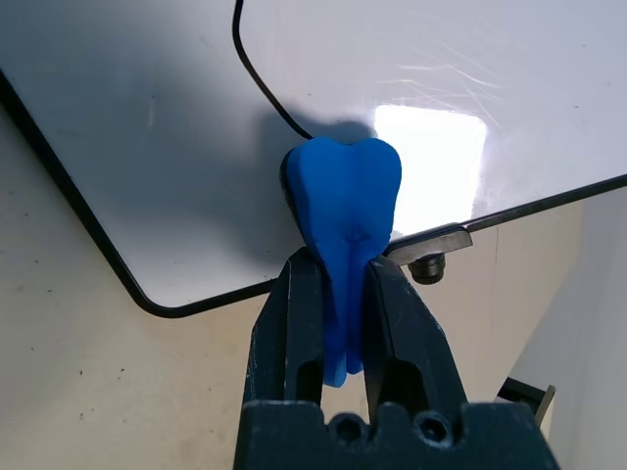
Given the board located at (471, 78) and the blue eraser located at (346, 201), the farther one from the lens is the board.
